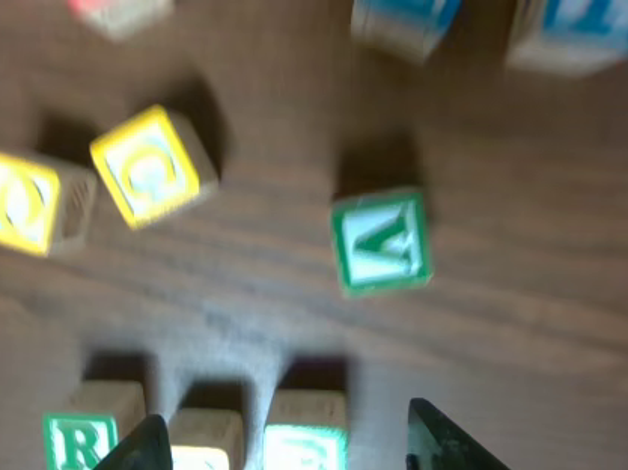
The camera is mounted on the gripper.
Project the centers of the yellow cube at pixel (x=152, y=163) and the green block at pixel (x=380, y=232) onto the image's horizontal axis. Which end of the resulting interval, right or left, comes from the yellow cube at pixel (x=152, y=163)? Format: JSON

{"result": "left"}

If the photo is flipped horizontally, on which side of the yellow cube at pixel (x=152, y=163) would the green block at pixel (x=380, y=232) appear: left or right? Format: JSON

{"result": "left"}

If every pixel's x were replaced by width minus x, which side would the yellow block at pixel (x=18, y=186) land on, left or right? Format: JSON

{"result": "right"}

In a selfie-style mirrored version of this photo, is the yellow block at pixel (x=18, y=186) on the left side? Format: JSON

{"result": "no"}

